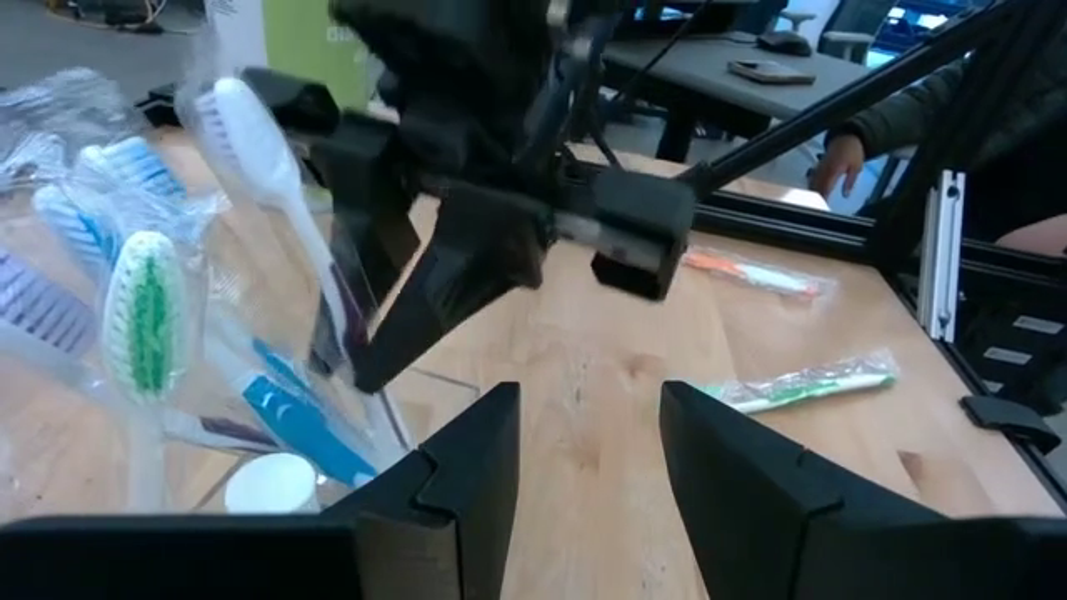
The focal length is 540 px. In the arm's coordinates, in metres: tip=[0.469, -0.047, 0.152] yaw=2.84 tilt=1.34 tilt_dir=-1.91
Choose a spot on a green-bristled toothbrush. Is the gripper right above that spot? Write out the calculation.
Green-bristled toothbrush: at (145, 314)
Where the gripper would land: below the picture
Offset right in the picture ≈ -0.084 m
Offset up in the picture ≈ -0.001 m
Picture right, in the arm's axes = (cos(yaw), sin(yaw)) = (cos(2.84), sin(2.84)) = (-0.955, 0.297)
Picture up, in the arm's axes = (-sin(yaw), cos(yaw)) = (-0.297, -0.955)
Move = offset right · picture right + offset up · picture up = -0.084 · (-0.955, 0.297) + (-0.001) · (-0.297, -0.955) = (0.081, -0.024) m
New position = tip + move = (0.469, -0.047) + (0.081, -0.024) = (0.550, -0.071) m
Length of the move = √(0.081² + (-0.024)²) = 0.084 m
Lined up (within 0.02 m)? 0.084 ≥ 0.02, so no
